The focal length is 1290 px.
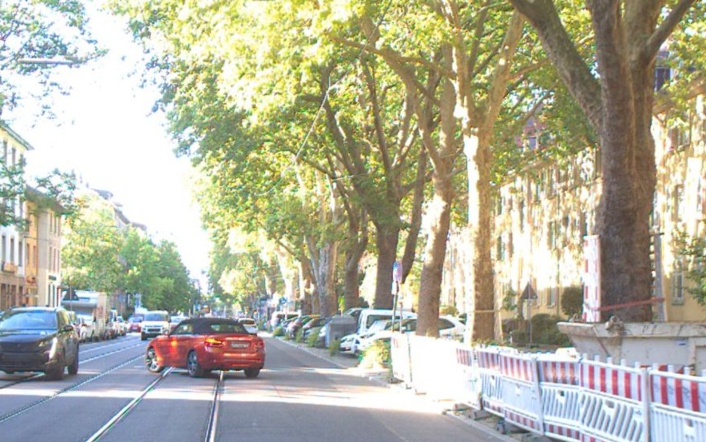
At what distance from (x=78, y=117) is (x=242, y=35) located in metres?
19.5

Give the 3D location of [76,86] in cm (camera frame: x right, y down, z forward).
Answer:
(-1036, -478, 4811)

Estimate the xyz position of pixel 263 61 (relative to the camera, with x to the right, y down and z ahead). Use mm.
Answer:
(-1965, -3292, 28260)

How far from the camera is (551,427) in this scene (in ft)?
53.3

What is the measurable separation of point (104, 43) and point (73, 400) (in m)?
30.8

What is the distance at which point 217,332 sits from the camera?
3148cm

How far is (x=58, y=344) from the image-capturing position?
29500 millimetres

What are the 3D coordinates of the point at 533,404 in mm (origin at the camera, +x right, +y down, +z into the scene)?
(2352, 2290, 16958)

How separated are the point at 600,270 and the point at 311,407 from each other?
17.3ft

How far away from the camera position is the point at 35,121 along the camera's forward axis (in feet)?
180

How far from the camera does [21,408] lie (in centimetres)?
2030

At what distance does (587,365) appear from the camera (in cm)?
1450

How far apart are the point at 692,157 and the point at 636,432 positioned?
4028 centimetres

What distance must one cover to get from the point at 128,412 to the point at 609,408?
349 inches

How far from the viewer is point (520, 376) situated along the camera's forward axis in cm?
1752

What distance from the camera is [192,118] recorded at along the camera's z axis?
55.8 meters

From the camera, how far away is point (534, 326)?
6471 cm

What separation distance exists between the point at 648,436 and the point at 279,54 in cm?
1837
